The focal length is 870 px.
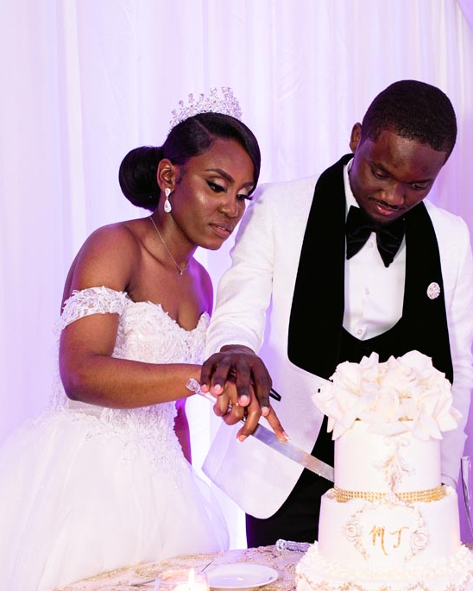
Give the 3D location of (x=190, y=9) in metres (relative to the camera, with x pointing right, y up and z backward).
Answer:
(-0.18, 1.14, -3.48)

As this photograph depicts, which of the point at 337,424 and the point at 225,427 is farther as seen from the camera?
the point at 225,427

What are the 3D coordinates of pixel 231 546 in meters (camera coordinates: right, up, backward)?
(-0.02, -1.02, -3.49)

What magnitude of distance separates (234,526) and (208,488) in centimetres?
100

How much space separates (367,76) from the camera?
359 centimetres

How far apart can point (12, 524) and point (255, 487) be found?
0.69 m

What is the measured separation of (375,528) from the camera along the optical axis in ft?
4.35

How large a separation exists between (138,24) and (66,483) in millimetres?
1962

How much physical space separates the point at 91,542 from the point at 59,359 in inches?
21.7

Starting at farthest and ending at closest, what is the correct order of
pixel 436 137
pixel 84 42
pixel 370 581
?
pixel 84 42 → pixel 436 137 → pixel 370 581

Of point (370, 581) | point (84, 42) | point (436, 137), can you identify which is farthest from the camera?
point (84, 42)

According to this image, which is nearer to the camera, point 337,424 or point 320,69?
point 337,424

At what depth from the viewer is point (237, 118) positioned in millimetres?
2770

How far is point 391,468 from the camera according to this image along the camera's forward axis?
53.1 inches

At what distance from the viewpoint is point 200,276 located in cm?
288

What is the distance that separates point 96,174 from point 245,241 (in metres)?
1.09

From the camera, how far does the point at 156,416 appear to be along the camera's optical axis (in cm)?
252

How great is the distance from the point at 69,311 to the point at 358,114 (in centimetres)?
169

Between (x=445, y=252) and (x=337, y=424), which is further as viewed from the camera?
(x=445, y=252)

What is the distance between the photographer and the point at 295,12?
351cm

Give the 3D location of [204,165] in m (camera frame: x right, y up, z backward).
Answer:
(-0.09, 0.38, -2.57)

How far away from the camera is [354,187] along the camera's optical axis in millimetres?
2546

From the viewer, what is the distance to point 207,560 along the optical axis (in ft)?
6.47
